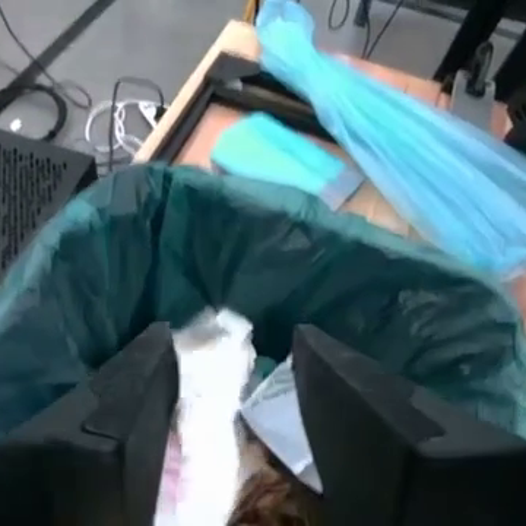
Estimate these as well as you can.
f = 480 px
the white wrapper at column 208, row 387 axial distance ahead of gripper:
105mm
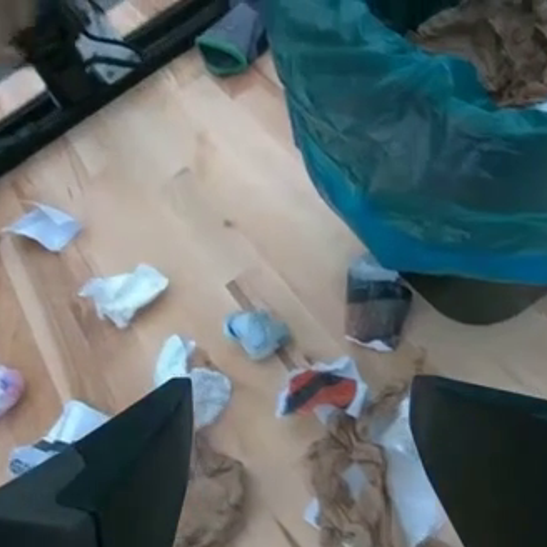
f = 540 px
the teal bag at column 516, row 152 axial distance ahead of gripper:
113mm
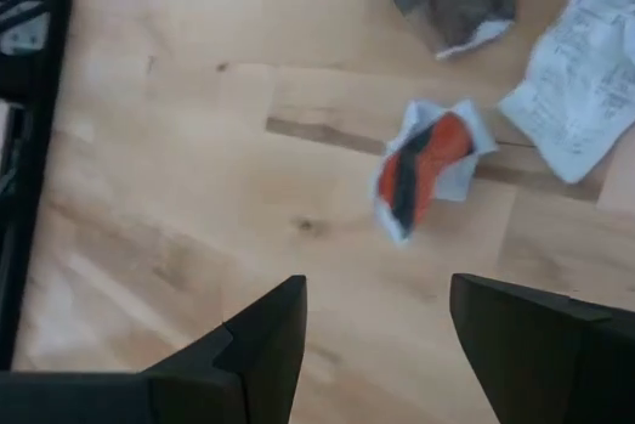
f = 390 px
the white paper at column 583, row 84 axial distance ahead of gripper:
75mm
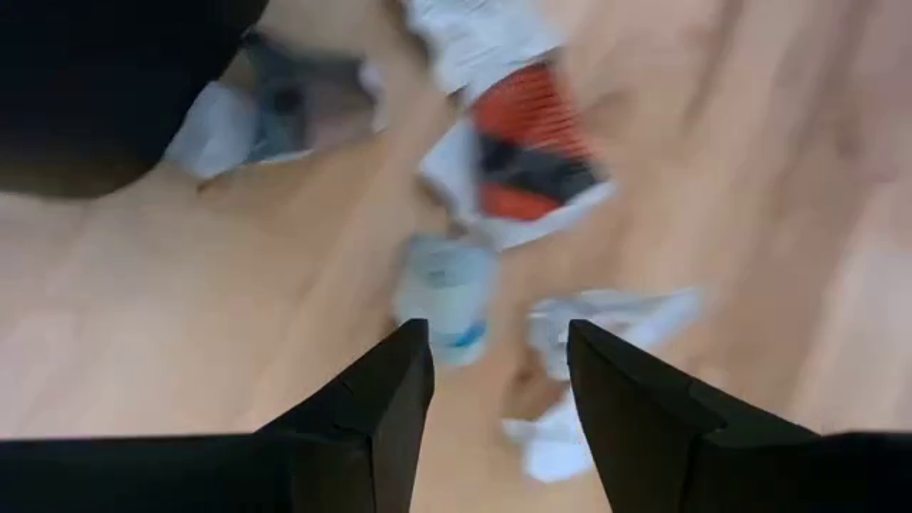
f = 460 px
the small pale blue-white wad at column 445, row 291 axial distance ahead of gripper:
54mm
